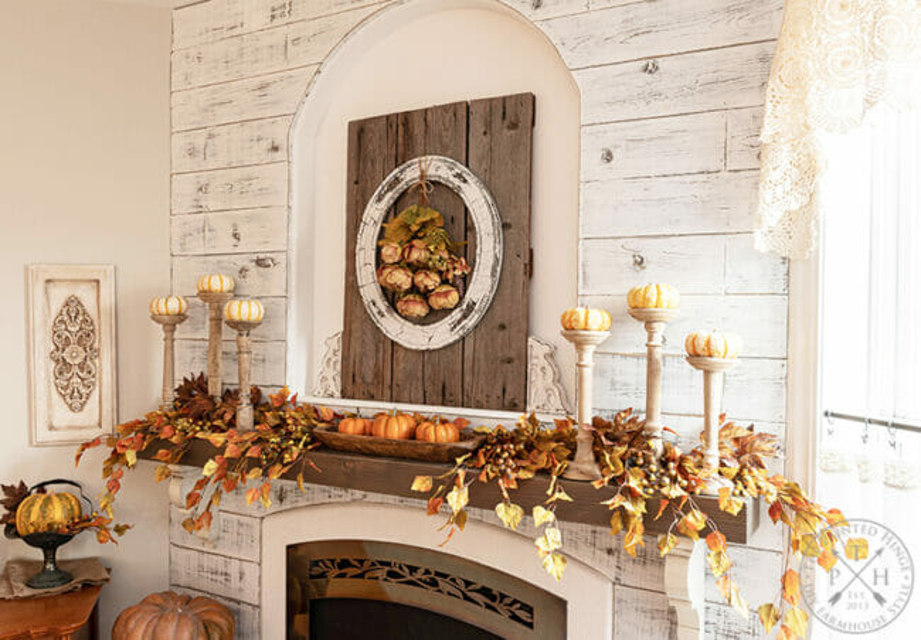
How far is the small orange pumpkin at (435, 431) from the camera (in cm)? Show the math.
Endpoints: (415, 432), (460, 433)
Real span ≈ 12.0 cm
Span in the image = sqrt((460 - 415)^2 + (433 - 432)^2) = 45 px
Focal length ≈ 700 px
Depth = focal length * real span / span in the image = 700 * 12.0 / 45 = 186.7 cm
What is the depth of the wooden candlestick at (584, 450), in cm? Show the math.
Endpoints: (585, 330), (585, 480)
Real span ≈ 34.8 cm
Span in the image = 480 - 330 = 150 px
Depth = focal length * real span / span in the image = 700 * 34.8 / 150 = 162.4 cm
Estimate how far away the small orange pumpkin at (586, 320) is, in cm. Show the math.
Endpoints: (560, 318), (611, 319)
Real span ≈ 11.8 cm
Span in the image = sqrt((611 - 560)^2 + (319 - 318)^2) = 51 px
Depth = focal length * real span / span in the image = 700 * 11.8 / 51 = 162.0 cm
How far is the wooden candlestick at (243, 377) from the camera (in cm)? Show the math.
Endpoints: (240, 323), (249, 431)
Real span ≈ 33.5 cm
Span in the image = sqrt((249 - 240)^2 + (431 - 323)^2) = 108 px
Depth = focal length * real span / span in the image = 700 * 33.5 / 108 = 217.1 cm
